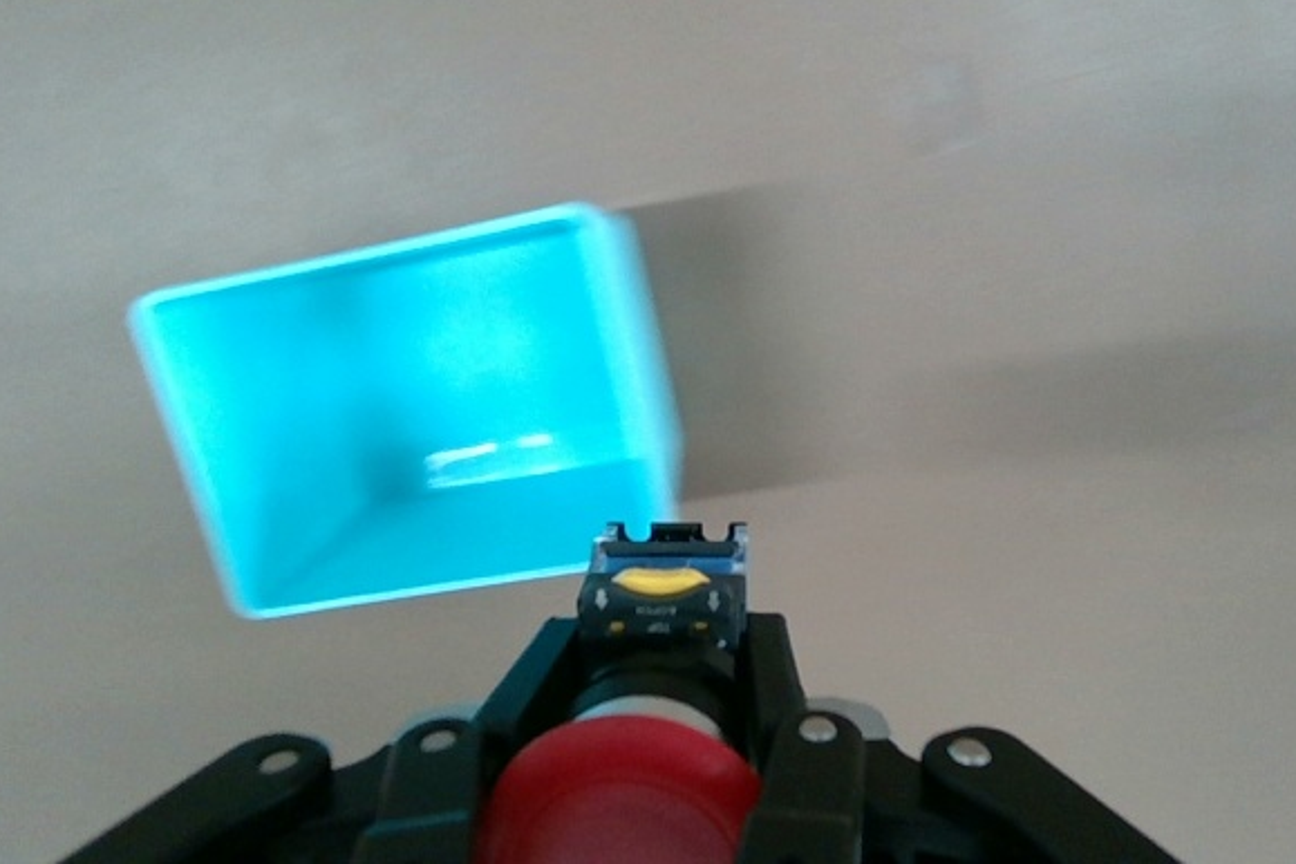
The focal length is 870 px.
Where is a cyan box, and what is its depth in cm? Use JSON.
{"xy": [330, 439], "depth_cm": 33.1}
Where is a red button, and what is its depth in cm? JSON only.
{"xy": [616, 802], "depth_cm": 10.4}
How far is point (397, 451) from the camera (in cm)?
33.3
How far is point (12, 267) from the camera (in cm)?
33.3
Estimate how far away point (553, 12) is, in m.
0.29
